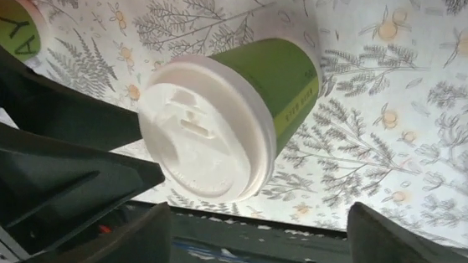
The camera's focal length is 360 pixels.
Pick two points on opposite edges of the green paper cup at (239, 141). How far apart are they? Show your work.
Real size ≈ 8.5 cm
Edge pixels: (221, 52), (250, 195)
Size in pixels = sqrt((250 - 221)^2 + (195 - 52)^2) = 146 px
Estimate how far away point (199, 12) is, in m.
0.30
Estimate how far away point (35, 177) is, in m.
0.18
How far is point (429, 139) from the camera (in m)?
0.26
